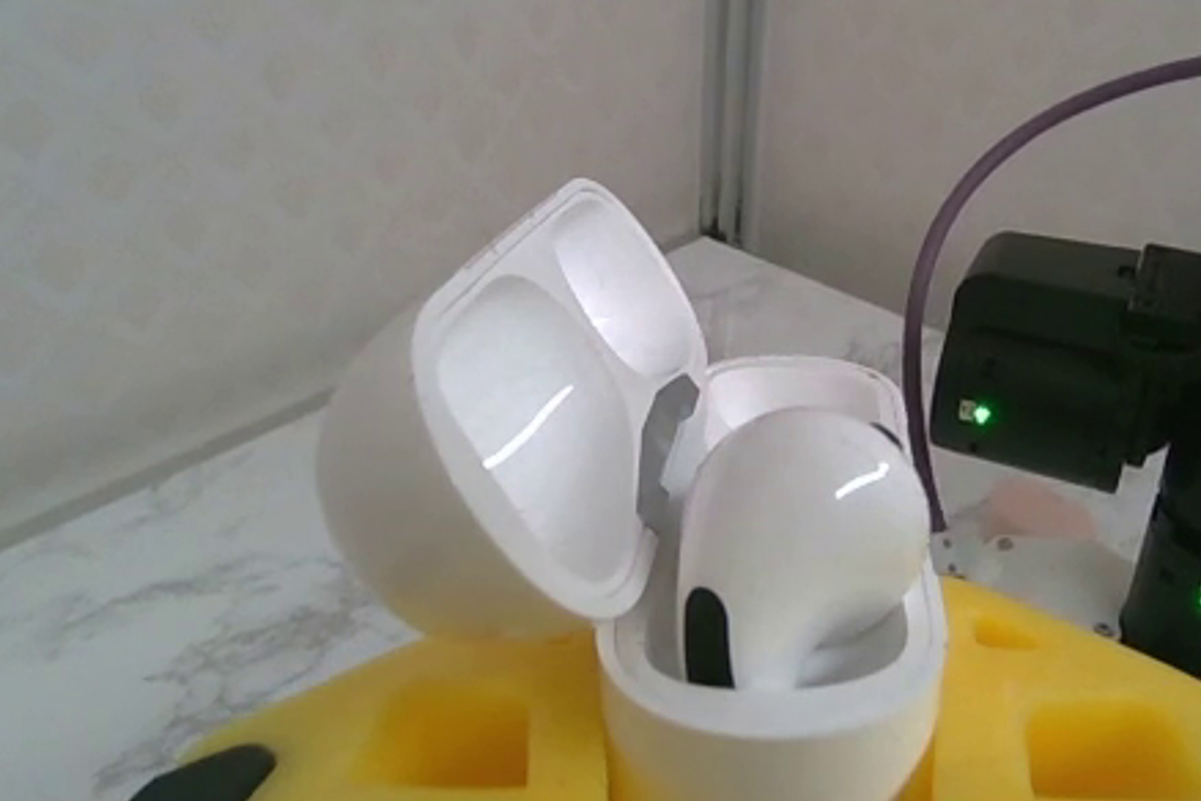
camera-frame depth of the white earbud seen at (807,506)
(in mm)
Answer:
around 62mm
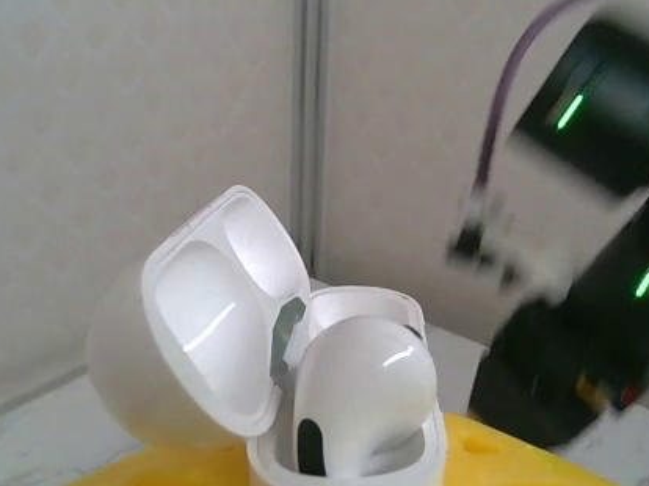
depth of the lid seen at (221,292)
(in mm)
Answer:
around 72mm
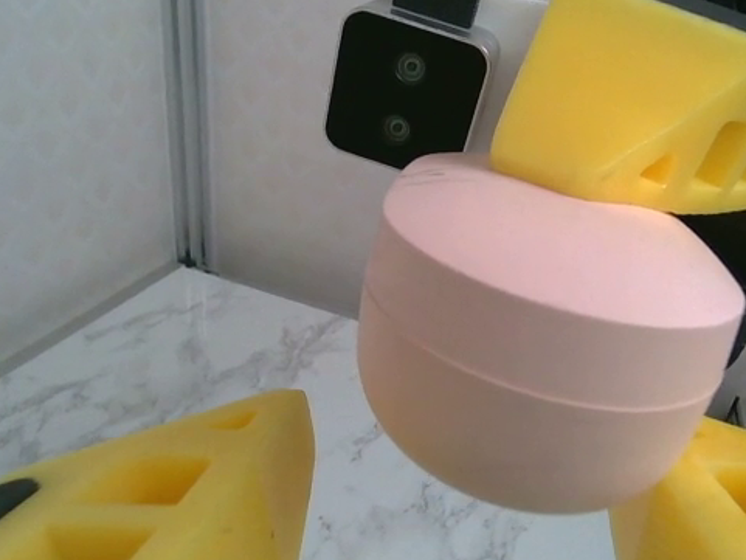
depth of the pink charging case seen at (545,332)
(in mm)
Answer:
around 51mm
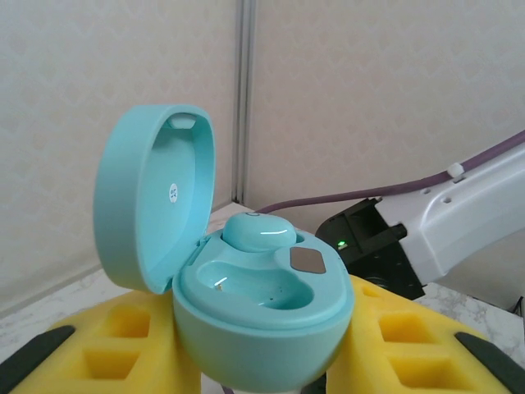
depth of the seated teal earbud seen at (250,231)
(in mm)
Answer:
around 87mm
